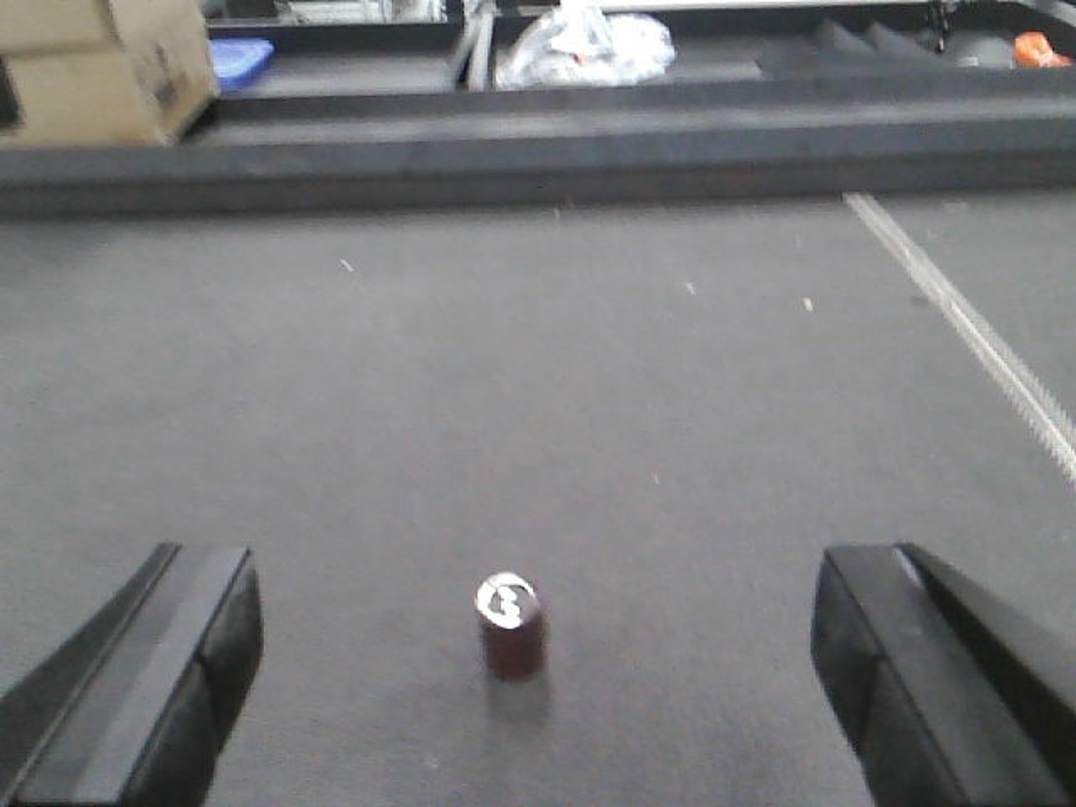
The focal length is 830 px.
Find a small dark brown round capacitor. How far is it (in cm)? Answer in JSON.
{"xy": [506, 601], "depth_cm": 38.2}
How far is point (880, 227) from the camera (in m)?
0.763
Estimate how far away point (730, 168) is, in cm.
80.4
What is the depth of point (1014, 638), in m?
0.089
